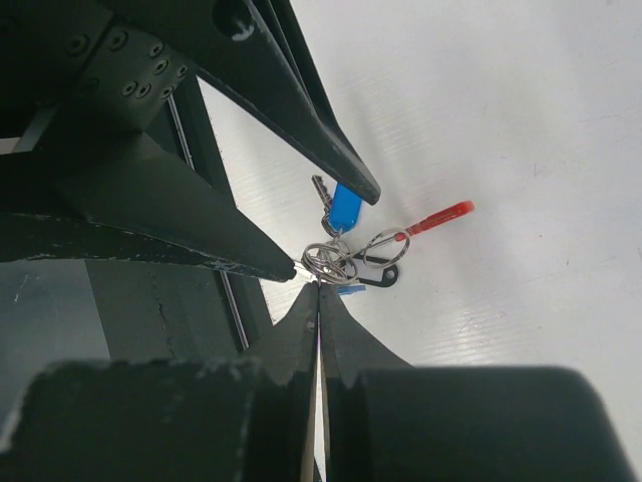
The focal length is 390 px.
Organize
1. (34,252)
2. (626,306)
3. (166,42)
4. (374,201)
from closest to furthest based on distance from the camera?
(166,42), (34,252), (374,201), (626,306)

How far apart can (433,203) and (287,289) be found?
134 millimetres

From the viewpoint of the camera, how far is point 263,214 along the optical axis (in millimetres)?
327

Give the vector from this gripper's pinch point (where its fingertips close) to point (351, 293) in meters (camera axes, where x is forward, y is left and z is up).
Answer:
(0.158, -0.024, -0.020)

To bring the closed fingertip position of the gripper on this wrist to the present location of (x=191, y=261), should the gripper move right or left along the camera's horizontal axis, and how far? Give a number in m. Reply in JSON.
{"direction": "left", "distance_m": 0.042}

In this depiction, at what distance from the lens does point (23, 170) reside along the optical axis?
3.63 inches

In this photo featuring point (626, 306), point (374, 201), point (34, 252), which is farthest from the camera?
point (626, 306)

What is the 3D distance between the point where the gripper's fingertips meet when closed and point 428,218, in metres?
0.163

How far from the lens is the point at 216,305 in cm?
33.8

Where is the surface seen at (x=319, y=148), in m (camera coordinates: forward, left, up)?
(0.113, 0.001, 0.028)

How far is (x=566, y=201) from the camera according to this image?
0.269 m

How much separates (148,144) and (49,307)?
0.330m

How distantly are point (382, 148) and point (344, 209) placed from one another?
55 millimetres

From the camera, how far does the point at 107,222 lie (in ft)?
0.343

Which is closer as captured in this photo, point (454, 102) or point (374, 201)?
point (374, 201)

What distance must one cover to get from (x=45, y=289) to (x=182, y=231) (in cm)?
35.0

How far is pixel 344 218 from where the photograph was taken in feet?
0.998

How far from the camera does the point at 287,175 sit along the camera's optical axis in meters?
0.321

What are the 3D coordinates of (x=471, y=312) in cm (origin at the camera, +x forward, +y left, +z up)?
(28.5, -10.9, -4.9)

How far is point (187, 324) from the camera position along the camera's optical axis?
13.51 inches

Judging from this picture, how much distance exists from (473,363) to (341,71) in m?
0.244

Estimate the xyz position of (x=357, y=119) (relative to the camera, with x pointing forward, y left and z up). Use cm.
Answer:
(30.6, -2.8, 9.9)

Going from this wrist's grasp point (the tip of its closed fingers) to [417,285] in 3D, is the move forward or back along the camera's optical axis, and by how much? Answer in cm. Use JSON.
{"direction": "forward", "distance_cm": 14.6}

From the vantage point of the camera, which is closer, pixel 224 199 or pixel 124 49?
pixel 124 49

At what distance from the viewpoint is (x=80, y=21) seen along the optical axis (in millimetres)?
86

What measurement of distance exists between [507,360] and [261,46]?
0.273m

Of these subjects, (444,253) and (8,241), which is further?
(444,253)
